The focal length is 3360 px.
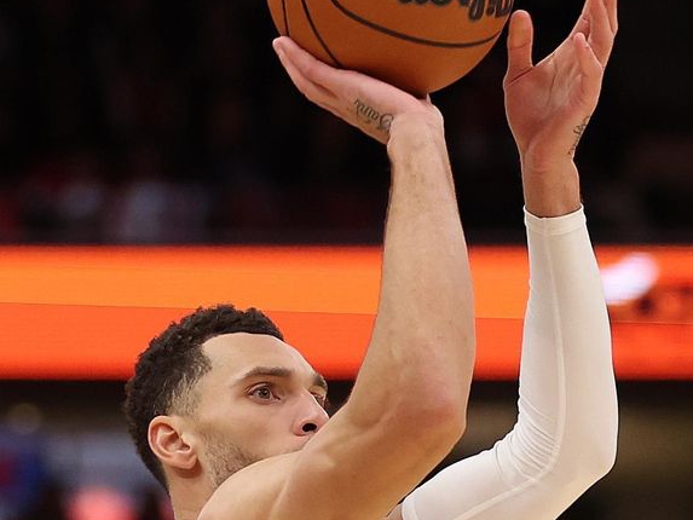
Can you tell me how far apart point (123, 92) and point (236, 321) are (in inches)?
513

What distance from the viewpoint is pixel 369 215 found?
54.7ft

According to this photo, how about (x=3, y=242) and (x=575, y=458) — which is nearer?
(x=575, y=458)

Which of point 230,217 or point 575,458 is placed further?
point 230,217

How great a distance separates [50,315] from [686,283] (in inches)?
113

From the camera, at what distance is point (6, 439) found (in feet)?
61.5

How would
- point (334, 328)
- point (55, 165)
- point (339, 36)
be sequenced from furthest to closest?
1. point (55, 165)
2. point (334, 328)
3. point (339, 36)

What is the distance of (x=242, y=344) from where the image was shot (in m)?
5.63

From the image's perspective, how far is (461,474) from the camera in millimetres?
5714

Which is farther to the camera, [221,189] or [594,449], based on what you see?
[221,189]

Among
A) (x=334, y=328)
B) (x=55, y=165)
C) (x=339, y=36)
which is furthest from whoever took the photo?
(x=55, y=165)

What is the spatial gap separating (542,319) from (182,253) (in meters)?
9.67

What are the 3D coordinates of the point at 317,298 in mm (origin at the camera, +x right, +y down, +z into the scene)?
(-129, 169, 14938)

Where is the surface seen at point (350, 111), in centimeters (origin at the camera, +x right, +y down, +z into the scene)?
(1, -21, 473)

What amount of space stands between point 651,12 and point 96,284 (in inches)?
258

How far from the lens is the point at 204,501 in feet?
18.2

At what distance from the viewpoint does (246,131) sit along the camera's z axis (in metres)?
18.0

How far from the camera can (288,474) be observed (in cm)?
460

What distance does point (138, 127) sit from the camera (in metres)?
18.4

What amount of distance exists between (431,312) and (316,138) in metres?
13.8

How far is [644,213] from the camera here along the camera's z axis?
1710 cm

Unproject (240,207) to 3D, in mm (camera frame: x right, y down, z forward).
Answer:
(-528, -261, 16663)

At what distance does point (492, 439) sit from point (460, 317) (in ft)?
44.5
